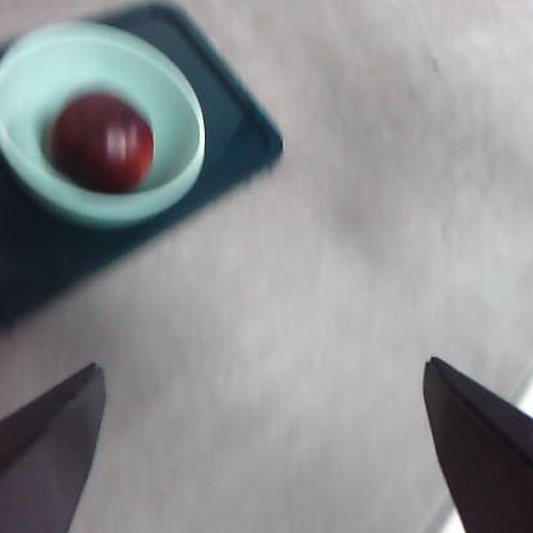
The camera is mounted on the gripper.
on the wrist cam picture how far up or down is the bowl at (x=173, y=104) from where the fingers aim
(in millimeters)
Answer: up 20 millimeters
Should you shift left or right to be lined up with the plum at (x=102, y=143)?
Options: left | right
Answer: left
The bowl at (x=173, y=104) — how far ahead of the fingertips along the approach axis?
Options: 145 millimeters | 287 millimeters
Answer: 287 millimeters
gripper pushed 500 millimeters where it points... still short of the plum at (x=102, y=143)?
Options: No | Yes
Answer: No
Give the horizontal offset in the image from the fingertips to the bowl at (x=173, y=104).
Options: right 63 millimeters | left 63 millimeters
Answer: left 63 millimeters
